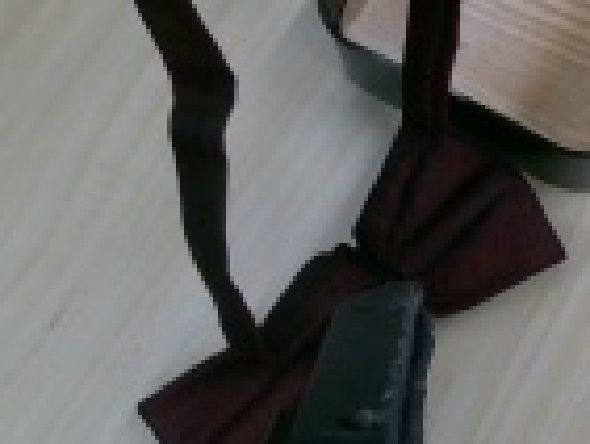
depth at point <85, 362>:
272 millimetres
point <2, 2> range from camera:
316 millimetres
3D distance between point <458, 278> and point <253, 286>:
61 millimetres
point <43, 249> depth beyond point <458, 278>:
42 millimetres
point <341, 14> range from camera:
274 millimetres
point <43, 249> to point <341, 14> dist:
112 millimetres
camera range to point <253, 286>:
268 millimetres
